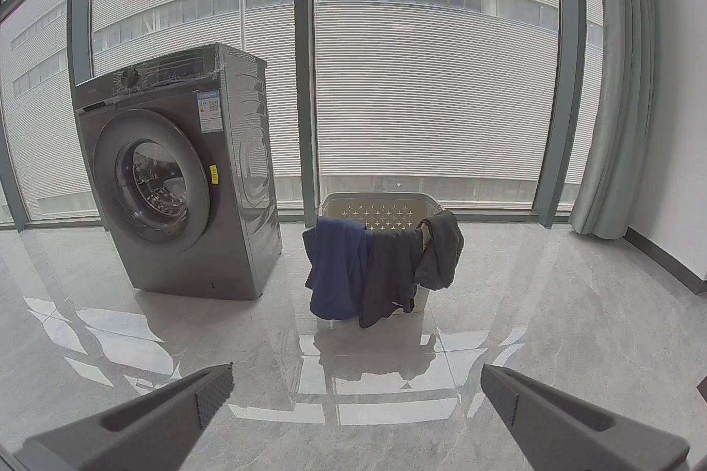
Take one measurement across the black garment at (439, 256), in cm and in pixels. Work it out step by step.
Actual size ≈ 22.2 cm
Edge pixels: (435, 289), (445, 210)
Size in the image = √((445 - 435)² + (289 - 210)²) = 80 px
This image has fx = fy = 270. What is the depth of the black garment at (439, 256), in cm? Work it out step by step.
Distance = focal length · actual size / size in the image = 270 · 22.2 / 80 = 74.9 cm
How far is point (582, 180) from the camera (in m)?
1.31
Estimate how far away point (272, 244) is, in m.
1.10
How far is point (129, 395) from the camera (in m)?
0.54
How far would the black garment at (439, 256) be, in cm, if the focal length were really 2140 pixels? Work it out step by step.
Distance = focal length · actual size / size in the image = 2140 · 22.2 / 80 = 593.9 cm
